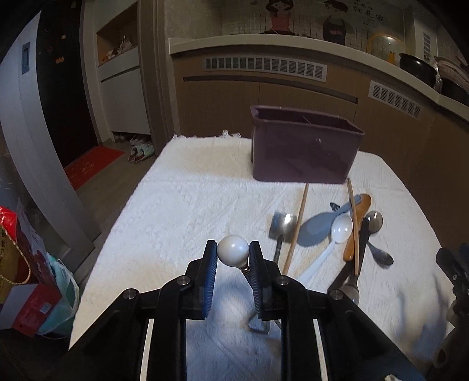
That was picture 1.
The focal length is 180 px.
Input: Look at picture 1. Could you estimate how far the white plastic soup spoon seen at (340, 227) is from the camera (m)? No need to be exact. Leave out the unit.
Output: 0.20
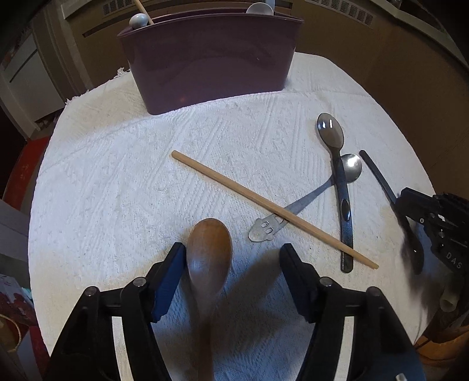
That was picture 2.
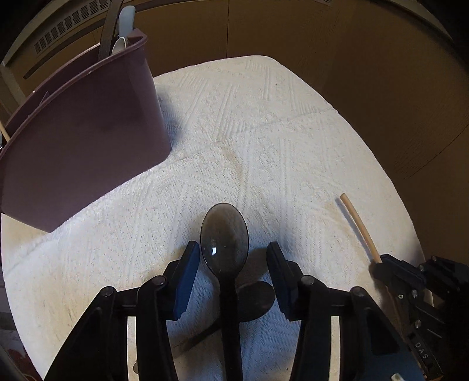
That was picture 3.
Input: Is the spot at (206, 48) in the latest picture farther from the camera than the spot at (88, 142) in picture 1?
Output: no
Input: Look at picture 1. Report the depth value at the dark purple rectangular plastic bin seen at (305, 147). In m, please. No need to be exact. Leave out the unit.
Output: 0.25
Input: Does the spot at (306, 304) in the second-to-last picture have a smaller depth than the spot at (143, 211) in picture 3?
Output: yes
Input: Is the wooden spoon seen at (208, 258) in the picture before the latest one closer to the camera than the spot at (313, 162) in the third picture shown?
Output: yes
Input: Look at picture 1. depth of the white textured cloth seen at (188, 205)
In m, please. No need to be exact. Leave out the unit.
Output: 0.25
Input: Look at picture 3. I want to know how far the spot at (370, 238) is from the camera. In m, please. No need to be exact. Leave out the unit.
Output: 0.12
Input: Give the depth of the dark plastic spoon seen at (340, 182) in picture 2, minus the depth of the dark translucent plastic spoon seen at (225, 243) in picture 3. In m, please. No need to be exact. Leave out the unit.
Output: 0.03
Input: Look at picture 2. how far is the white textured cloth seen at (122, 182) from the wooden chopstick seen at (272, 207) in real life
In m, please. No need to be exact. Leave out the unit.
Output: 0.13
